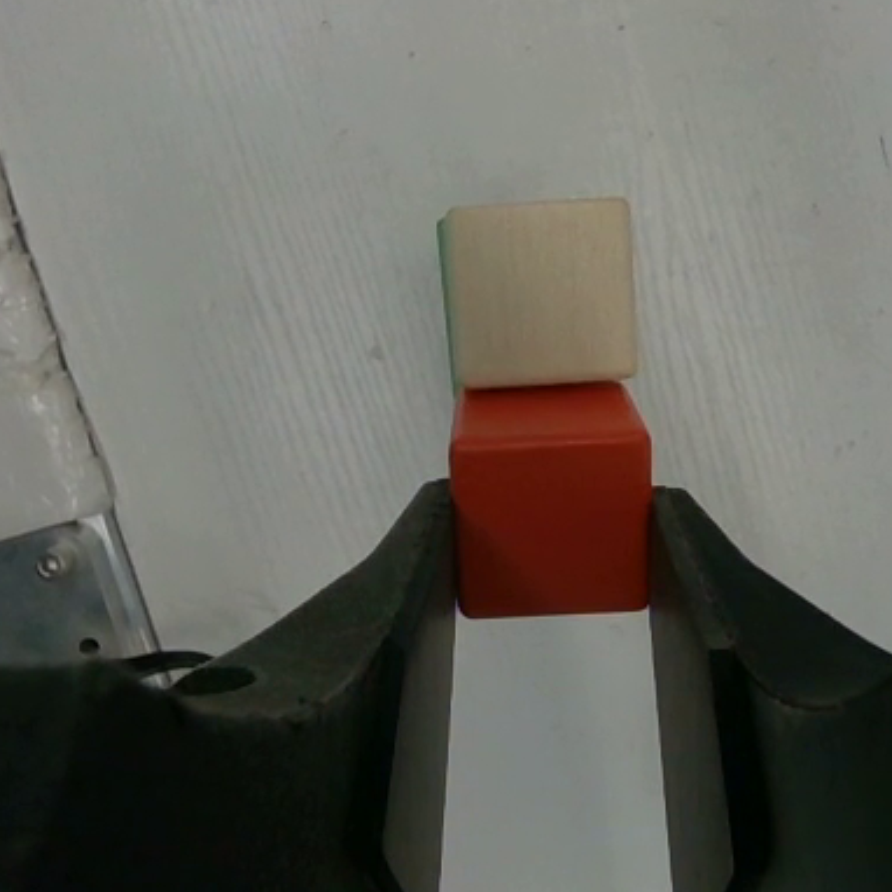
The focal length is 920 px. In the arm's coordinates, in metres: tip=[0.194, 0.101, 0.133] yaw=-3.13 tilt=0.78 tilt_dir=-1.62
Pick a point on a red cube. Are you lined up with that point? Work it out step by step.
Red cube: pixel (549, 500)
Spot straight below the gripper: (563, 484)
Gap right in the image ≈ -0.003 m
Gap up in the image ≈ 0.001 m
Image right, in the arm's axes = (cos(yaw), sin(yaw)) = (cos(-3.13), sin(-3.13)) = (-1.000, -0.012)
Image up, in the arm's axes = (-sin(yaw), cos(yaw)) = (0.012, -1.000)
Move = gap right × image right + gap up × image up = -0.003 × (-1.000, -0.012) + 0.001 × (0.012, -1.000) = (0.003, -0.001) m
Goal = tip + move = (0.194, 0.101) + (0.003, -0.001) = (0.197, 0.100) m
Distance to move = √(0.003² + (-0.001)²) = 0.003 m
Lined up (within 0.02 m)? 0.003 < 0.02, so yes
